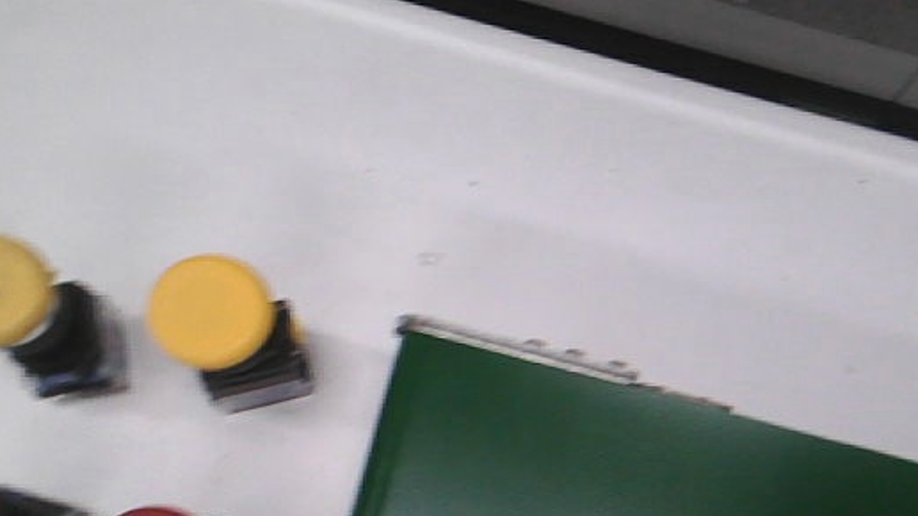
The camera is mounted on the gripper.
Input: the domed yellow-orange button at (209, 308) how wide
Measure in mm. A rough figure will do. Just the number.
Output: 37
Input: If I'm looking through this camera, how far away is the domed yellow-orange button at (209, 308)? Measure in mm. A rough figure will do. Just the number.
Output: 270
